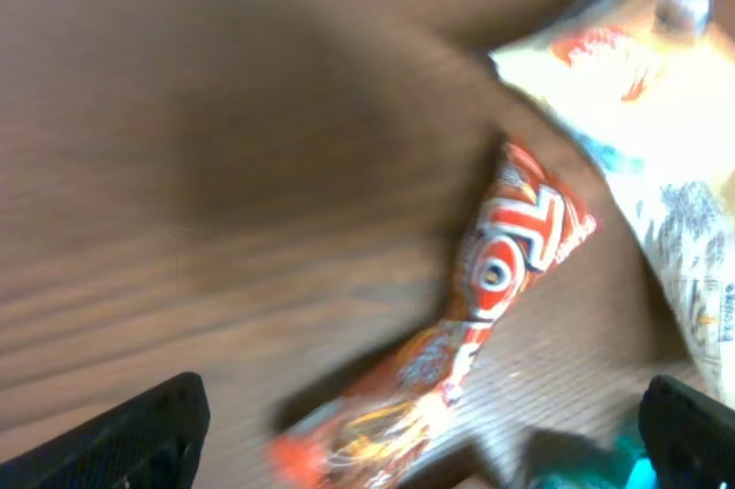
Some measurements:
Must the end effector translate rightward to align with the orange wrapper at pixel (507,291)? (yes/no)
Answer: yes
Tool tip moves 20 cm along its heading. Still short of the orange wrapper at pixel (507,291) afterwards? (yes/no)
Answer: no
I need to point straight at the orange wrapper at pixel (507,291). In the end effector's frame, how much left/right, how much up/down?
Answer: right 3.4 cm and down 2.0 cm
